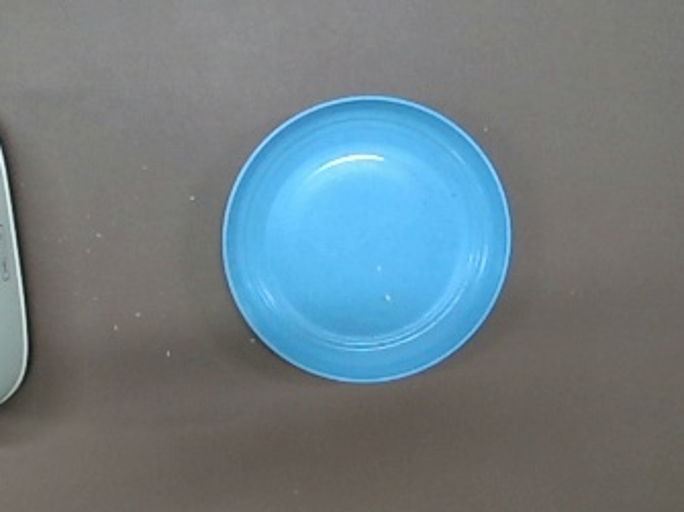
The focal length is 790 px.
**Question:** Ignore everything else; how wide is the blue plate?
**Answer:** 19.9 cm

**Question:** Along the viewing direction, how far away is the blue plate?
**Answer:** 56.1 cm

